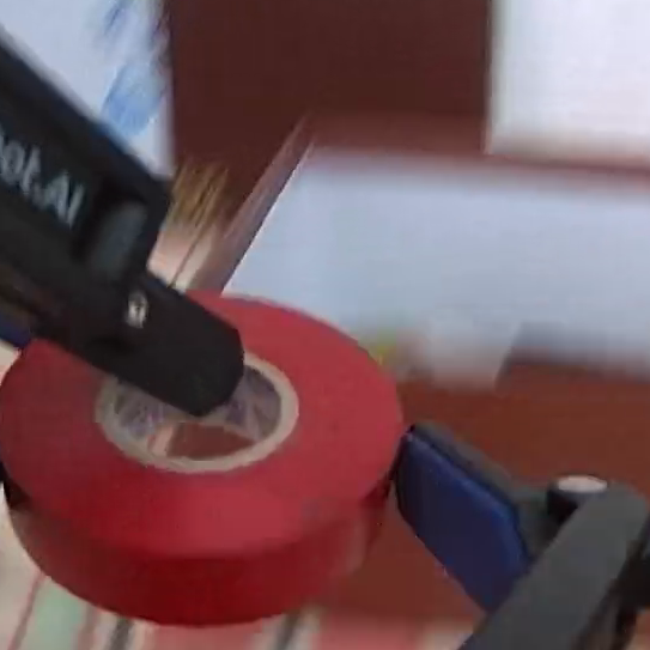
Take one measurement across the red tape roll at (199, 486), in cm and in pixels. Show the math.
True size ≈ 5.9 cm
Edges: (16, 521), (402, 407)
Size in the image = √((402 − 16)² + (521 − 407)²) = 402 px
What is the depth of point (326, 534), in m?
0.11
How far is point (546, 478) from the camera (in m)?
0.21
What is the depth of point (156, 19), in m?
0.53
